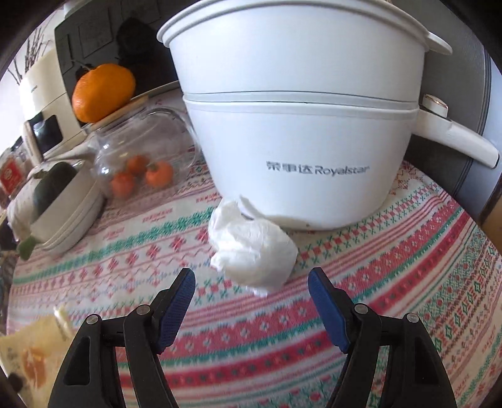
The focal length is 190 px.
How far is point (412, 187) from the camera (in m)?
0.179
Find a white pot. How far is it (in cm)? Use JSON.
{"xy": [298, 141], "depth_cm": 9.7}
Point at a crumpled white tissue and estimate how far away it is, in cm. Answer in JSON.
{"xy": [251, 248], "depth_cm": 11.7}
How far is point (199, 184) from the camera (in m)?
0.232
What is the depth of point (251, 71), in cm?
7.3
